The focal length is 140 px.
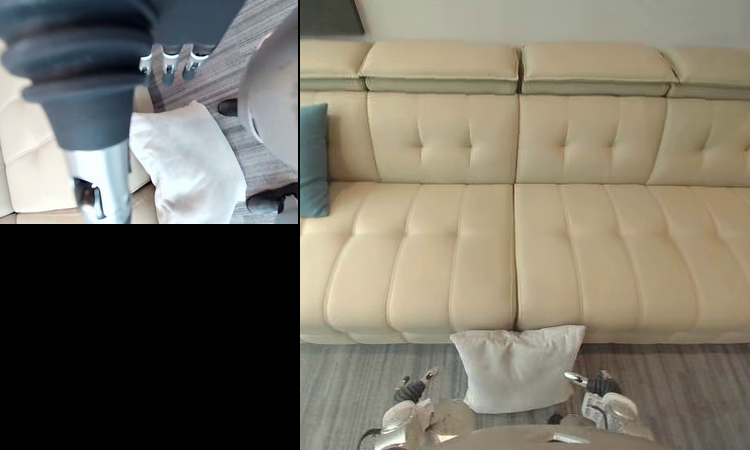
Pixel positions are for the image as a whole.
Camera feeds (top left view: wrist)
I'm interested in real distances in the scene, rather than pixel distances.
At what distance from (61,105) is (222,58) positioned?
2.052 feet

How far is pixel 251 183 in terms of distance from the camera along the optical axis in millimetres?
490

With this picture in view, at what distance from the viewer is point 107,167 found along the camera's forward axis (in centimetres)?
7.8

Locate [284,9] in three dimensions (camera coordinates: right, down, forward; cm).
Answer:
(48.2, -37.4, 45.9)

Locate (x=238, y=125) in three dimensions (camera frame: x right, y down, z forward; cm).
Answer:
(34.0, 2.8, 51.1)

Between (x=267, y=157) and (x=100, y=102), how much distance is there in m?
0.614

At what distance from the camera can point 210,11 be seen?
0.061m

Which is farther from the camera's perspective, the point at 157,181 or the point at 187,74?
the point at 157,181

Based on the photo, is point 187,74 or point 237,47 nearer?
point 187,74

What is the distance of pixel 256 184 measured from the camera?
482 mm

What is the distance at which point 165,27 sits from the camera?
6.5cm

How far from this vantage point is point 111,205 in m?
0.087

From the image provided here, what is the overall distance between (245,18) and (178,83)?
33.3cm

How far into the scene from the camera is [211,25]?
0.069m

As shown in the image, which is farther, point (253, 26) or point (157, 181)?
point (253, 26)

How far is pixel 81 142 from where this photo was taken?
71mm

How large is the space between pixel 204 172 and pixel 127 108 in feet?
0.884
